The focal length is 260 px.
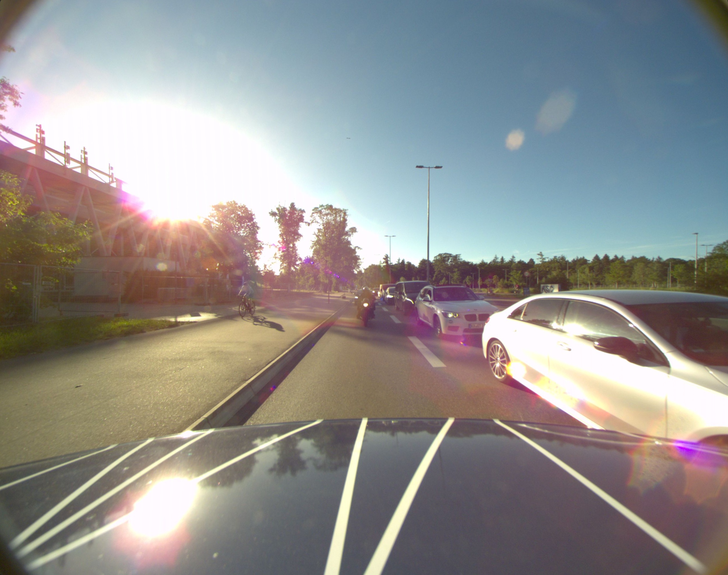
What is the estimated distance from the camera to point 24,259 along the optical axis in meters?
8.86

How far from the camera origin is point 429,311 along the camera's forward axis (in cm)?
809

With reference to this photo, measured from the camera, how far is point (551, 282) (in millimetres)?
36278

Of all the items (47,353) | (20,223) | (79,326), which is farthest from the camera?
(20,223)

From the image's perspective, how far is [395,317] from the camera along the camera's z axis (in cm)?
1342

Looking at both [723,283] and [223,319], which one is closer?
[223,319]

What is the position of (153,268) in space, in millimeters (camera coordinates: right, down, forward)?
(-19231, -1988, 23156)

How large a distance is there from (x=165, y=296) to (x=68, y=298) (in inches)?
368

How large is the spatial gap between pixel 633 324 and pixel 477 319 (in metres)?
4.39

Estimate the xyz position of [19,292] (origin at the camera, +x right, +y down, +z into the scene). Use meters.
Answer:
(-11.52, 0.06, 8.52)

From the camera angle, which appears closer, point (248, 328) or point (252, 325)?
point (248, 328)

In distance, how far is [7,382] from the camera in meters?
4.08

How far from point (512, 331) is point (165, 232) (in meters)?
98.2

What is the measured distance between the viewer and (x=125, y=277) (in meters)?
22.2

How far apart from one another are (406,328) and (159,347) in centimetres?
769

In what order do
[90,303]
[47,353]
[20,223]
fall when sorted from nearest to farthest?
1. [47,353]
2. [20,223]
3. [90,303]

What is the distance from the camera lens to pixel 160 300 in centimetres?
2042

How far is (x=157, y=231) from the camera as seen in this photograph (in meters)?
67.6

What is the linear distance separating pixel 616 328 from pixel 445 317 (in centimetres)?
469

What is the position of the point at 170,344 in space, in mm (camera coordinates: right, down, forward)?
(-5162, 1448, 6788)

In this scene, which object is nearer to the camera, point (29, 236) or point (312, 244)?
point (29, 236)

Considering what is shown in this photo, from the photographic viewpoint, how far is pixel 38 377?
432cm

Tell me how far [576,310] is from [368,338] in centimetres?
614
